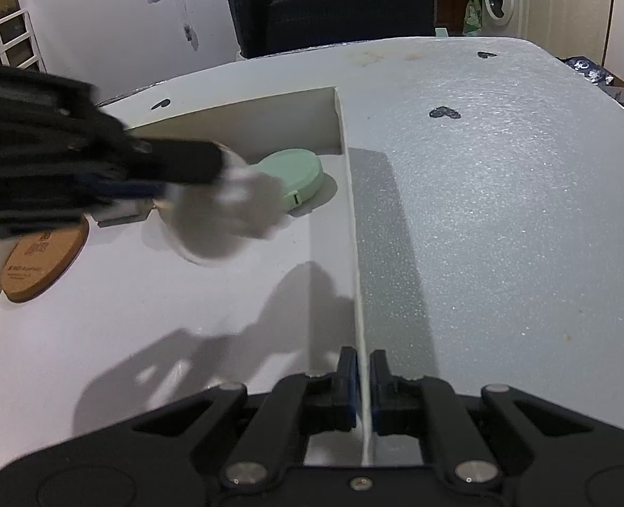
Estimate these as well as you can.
what is distance of the surface at [607, 413] to the camera
Reply in plain English.
It's roughly 12.0 cm from the lens.
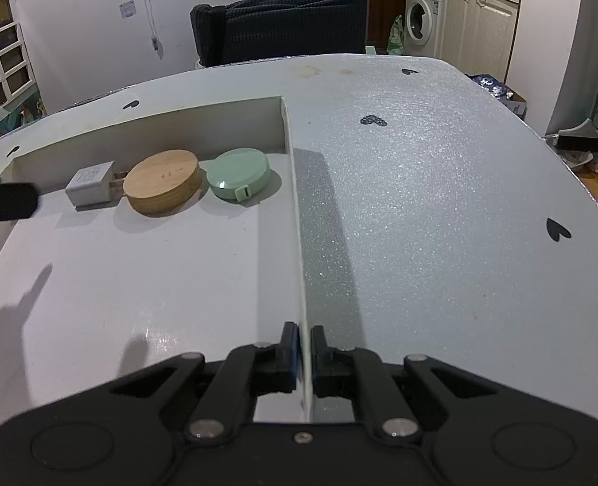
what is distance of the surface at [344, 180] to the camera
Reply in plain English.
It's roughly 25.3 cm from the lens.
